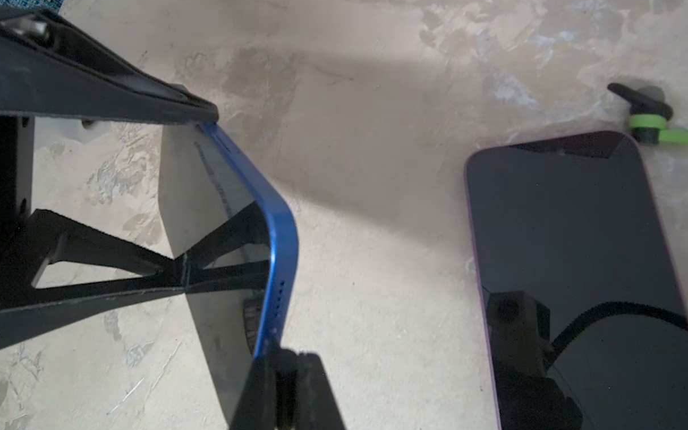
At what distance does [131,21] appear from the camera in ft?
1.250

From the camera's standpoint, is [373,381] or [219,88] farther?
[219,88]

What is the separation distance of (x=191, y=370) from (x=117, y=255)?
0.384 feet

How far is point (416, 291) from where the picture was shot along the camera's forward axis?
221mm

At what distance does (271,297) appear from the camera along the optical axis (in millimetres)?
105

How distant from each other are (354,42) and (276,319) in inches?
8.49

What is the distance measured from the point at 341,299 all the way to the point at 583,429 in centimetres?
11.5

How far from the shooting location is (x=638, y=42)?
20.9 centimetres

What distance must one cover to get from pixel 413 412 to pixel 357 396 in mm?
29

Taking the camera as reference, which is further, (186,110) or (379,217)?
(379,217)

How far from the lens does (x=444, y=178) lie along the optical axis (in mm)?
228

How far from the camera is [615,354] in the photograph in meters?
0.186

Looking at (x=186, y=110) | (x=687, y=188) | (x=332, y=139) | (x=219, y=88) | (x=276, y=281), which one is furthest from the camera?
(x=219, y=88)

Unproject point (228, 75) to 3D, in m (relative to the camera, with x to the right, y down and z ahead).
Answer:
(-0.100, -0.112, 0.306)

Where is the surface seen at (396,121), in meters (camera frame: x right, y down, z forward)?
(0.032, -0.056, 0.244)

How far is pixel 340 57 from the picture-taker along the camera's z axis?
0.269 metres

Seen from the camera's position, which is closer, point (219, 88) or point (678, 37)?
point (678, 37)

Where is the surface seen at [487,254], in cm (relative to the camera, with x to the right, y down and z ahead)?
(6.9, 1.6, 20.6)

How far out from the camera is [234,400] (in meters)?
0.140

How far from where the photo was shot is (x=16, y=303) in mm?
129

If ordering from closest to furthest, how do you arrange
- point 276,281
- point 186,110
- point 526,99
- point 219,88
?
point 276,281, point 186,110, point 526,99, point 219,88

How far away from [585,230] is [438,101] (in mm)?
96
